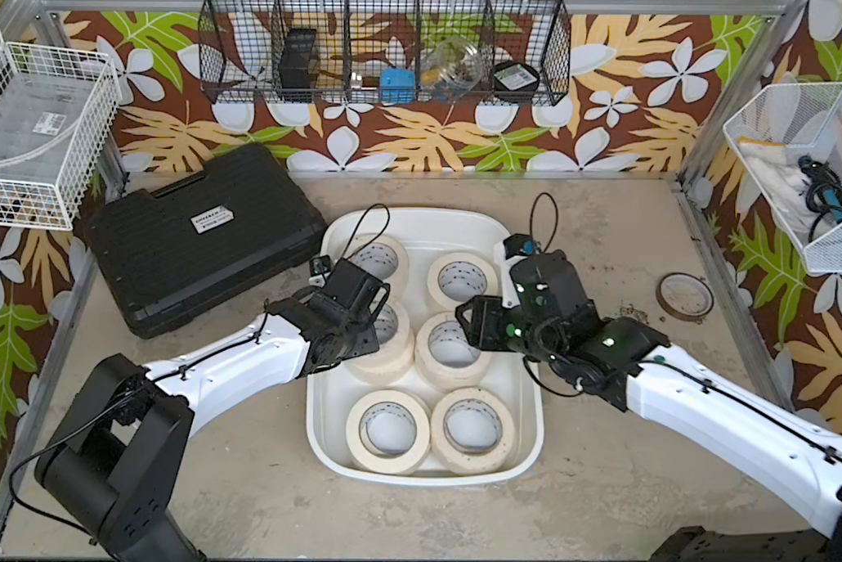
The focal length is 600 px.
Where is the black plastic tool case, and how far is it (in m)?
(181, 246), 1.041 m
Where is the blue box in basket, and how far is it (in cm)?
(398, 84), 96.9 cm
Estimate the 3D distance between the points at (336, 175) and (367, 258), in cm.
27.3
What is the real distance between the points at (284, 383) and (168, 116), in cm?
72.8
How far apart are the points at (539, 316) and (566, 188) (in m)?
0.651
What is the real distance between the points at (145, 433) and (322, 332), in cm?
23.2
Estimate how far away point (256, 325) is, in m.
0.613
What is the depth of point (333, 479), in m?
0.851
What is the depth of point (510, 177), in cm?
129.2
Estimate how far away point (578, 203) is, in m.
1.200
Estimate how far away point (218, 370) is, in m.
0.530
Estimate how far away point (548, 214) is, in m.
1.189
